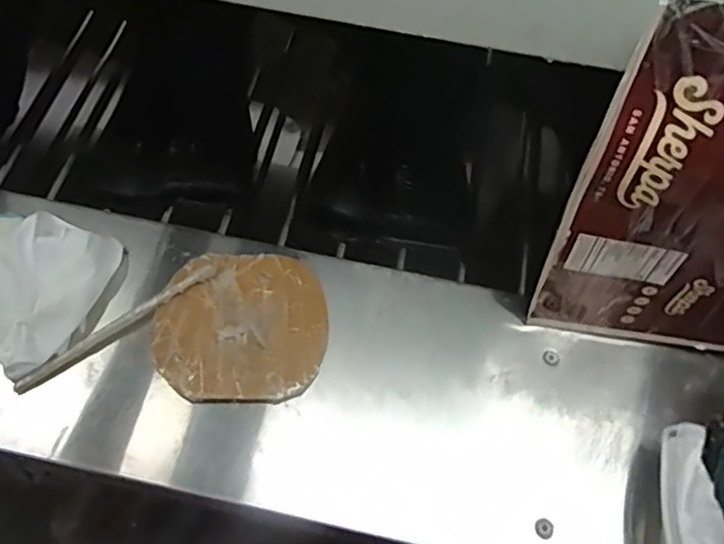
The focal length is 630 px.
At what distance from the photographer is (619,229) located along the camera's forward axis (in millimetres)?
477

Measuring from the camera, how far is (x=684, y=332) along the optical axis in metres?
0.58

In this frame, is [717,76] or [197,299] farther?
[197,299]

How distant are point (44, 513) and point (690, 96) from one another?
840 millimetres

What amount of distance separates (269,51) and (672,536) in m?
0.69

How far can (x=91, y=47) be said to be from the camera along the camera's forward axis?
2.438 ft

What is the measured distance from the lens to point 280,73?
0.85m

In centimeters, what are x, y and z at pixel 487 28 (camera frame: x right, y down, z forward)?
(7.9, -15.4, 39.9)

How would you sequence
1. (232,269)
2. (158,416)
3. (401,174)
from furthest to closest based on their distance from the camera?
(158,416) > (401,174) > (232,269)

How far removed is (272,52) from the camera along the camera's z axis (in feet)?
2.71

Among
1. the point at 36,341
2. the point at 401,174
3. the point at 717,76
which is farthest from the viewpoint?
the point at 401,174

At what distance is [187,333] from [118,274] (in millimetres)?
104

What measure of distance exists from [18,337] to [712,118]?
54.5 cm

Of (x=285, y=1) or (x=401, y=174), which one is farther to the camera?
(x=401, y=174)

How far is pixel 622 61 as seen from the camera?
0.39 metres

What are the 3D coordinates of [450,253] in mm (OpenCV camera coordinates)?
(91, -20, 660)

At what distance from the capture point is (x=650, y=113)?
0.40 m

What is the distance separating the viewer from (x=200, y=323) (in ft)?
1.87

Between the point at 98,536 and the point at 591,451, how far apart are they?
634mm

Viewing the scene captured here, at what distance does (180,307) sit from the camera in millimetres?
576

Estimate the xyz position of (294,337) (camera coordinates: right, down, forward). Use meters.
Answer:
(-0.062, 0.059, 0.574)

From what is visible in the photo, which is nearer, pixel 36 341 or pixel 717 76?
pixel 717 76

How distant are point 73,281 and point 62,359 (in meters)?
0.07
